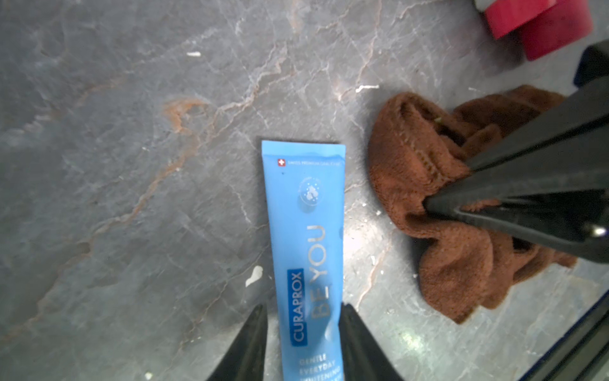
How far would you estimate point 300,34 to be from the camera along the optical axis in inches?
4.42

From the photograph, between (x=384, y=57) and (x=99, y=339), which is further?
(x=384, y=57)

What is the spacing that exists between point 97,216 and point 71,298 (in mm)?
35

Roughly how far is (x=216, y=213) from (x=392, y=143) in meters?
0.096

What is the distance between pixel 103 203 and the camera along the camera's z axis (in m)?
0.094

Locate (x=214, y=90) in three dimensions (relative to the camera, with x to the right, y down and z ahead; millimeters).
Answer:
(-42, -46, 103)

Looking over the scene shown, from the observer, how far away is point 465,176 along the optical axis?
0.109 metres

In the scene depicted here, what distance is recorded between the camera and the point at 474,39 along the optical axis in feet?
0.470

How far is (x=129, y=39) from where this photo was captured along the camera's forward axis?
0.093 m

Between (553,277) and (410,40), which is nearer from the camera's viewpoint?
(410,40)

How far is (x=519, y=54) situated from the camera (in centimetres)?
15.5

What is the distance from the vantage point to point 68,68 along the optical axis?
0.288ft

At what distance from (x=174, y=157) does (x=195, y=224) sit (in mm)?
32

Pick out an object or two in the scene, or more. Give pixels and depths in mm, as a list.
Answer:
- brown cloth (461, 274): 121 mm

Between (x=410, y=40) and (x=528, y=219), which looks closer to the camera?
(x=528, y=219)

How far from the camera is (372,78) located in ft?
0.410

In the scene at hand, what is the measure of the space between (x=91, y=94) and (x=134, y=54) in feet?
0.079

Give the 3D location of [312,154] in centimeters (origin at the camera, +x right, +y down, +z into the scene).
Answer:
(0.5, -1.8, 11.1)
